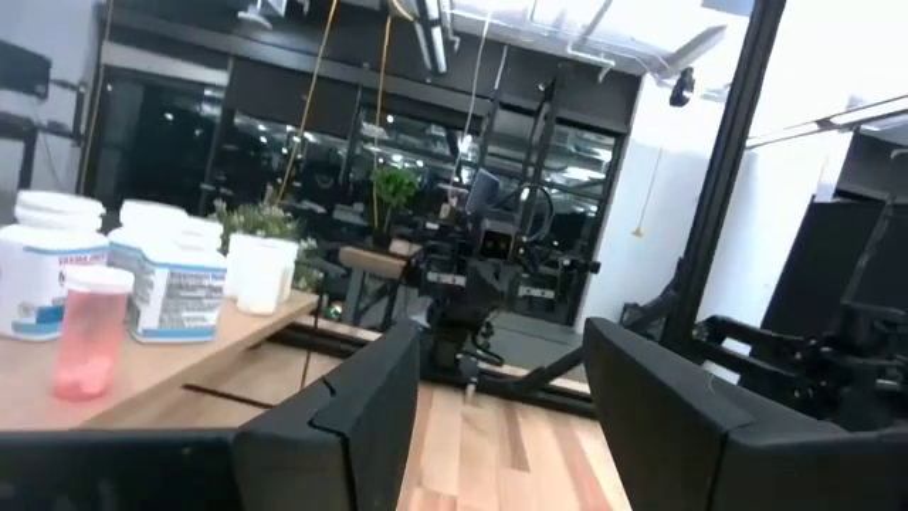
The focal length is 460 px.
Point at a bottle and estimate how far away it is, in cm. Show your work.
Location: (100, 284)
Edge pixels: (86, 400), (99, 265)
Span in pixels = sqrt((99 - 86)^2 + (400 - 265)^2) = 136 px
Physical span: about 6.6 cm
Distance = focal length * physical span / span in pixels = 460 * 6.6 / 136 = 22.3 cm
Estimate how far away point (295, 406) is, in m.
0.065
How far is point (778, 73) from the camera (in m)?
3.361
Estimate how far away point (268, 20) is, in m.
3.950
